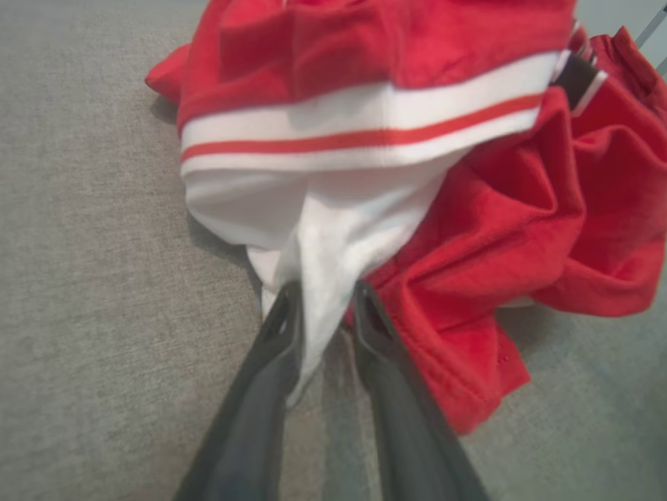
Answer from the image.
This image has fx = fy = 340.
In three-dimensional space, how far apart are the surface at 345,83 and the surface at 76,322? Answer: About 3.9 inches apart.
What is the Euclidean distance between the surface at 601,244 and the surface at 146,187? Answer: About 6.4 inches.
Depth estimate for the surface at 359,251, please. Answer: Looks like 3.7 inches.
